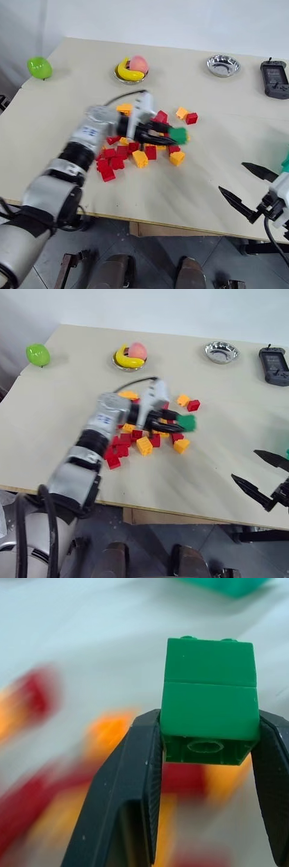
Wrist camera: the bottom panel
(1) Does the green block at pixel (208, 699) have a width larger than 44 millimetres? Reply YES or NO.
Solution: NO.
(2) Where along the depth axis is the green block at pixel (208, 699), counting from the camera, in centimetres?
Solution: 9.4 centimetres.
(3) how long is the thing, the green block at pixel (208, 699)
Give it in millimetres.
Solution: 48 millimetres.
